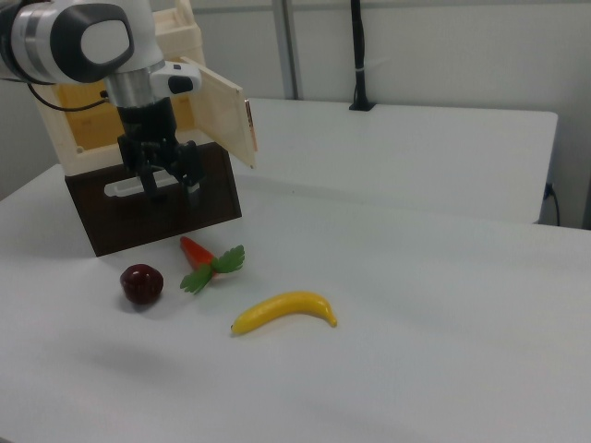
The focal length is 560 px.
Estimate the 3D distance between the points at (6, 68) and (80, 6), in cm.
13.2
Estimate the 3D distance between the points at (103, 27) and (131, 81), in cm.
9.6
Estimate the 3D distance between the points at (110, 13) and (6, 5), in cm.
14.4
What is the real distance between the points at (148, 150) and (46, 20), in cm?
24.3
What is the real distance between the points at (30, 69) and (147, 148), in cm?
20.2
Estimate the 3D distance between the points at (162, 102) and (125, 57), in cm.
10.8
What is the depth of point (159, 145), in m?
0.815
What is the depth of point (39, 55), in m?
0.647
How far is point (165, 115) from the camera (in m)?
0.792
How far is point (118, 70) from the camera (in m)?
0.733
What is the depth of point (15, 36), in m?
0.658
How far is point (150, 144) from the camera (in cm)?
82.5
